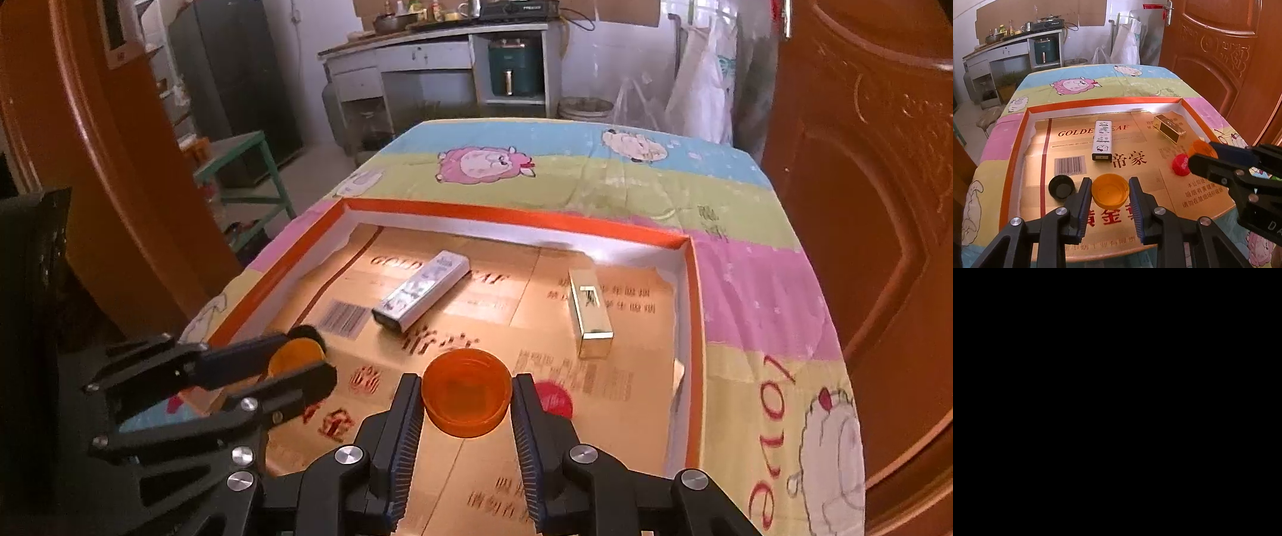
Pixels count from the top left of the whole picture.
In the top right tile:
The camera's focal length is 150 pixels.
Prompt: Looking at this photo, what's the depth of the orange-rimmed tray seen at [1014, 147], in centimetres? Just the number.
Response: 16.6

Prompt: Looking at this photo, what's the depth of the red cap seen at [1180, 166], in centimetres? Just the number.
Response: 18.3

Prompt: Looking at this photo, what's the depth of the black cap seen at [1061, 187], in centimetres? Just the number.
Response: 15.0

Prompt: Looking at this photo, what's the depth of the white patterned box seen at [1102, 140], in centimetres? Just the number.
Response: 20.2

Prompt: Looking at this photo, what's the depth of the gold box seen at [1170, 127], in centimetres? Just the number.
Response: 22.7

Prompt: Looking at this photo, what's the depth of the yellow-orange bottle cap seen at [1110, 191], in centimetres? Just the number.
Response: 11.4

